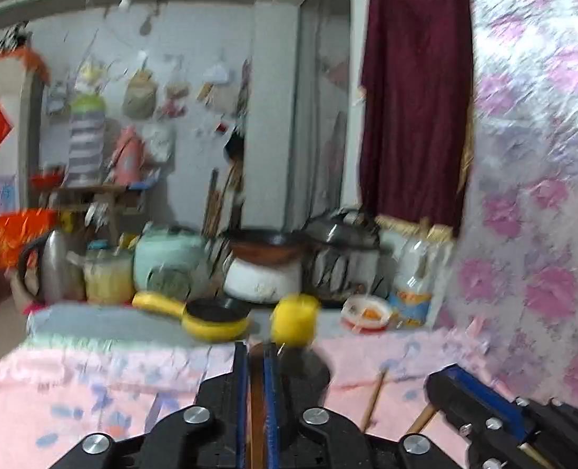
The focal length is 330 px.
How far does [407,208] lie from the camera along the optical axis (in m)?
0.950

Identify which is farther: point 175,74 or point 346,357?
point 175,74

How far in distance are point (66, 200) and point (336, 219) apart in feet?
5.884

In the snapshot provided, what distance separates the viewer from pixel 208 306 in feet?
2.361

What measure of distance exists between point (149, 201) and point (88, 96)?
88.4 cm

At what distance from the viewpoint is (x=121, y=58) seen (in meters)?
1.925

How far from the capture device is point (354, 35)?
3.957 feet

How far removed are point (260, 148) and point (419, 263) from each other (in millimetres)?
1657

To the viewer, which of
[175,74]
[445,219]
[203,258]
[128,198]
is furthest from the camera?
[175,74]

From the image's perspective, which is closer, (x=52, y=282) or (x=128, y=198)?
(x=52, y=282)

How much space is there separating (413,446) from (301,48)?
2.476 metres

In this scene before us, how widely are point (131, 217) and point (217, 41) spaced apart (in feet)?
4.746

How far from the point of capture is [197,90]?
7.035 feet

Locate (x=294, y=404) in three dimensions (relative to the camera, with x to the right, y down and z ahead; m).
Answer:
(0.002, 0.046, 0.080)

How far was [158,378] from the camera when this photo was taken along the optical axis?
474 millimetres

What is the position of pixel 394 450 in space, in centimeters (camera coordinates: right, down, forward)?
(2.7, 5.1, 6.4)

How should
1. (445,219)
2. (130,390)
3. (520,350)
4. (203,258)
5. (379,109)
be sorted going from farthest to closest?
(379,109) → (203,258) → (445,219) → (520,350) → (130,390)

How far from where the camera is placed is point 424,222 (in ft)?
2.460

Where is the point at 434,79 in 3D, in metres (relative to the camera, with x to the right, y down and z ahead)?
(0.408, -0.437, 0.762)

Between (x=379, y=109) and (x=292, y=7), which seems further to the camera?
(x=292, y=7)

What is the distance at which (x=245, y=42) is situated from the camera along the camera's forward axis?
2.131m

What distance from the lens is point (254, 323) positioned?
745 mm

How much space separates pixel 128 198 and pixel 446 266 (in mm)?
1850
